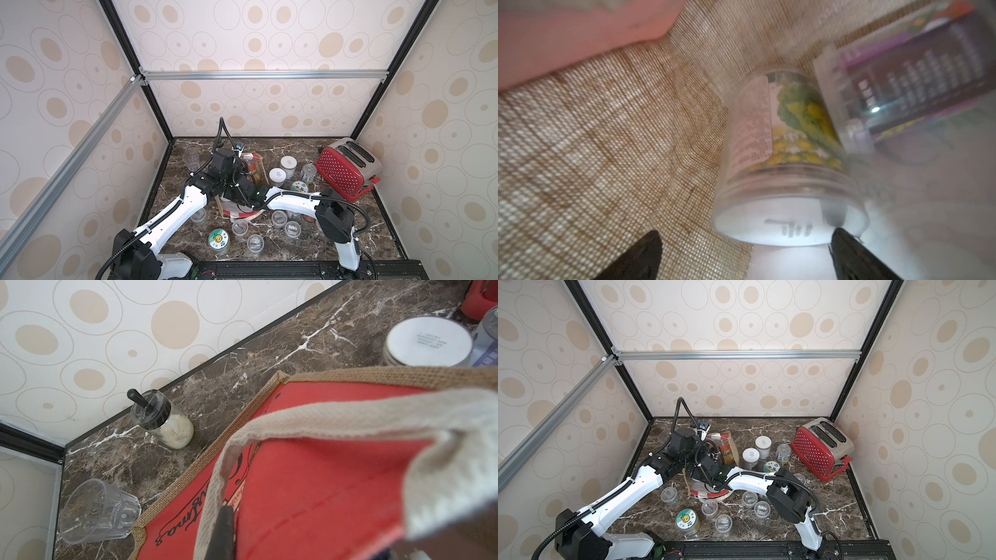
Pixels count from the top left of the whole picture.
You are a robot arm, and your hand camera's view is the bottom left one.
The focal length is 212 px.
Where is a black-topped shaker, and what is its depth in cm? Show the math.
Position in the image: (163, 423)
Opposite edges: (147, 431), (170, 401)
Apparent size = sqrt((170 - 147)^2 + (431 - 401)^2) = 38 px
True size: about 6.0 cm
Depth = focal length * true size / apparent size = 212 * 6.0 / 38 = 33.5 cm
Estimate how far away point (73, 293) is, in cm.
35.9
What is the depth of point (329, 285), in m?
0.53
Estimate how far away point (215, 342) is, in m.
0.53
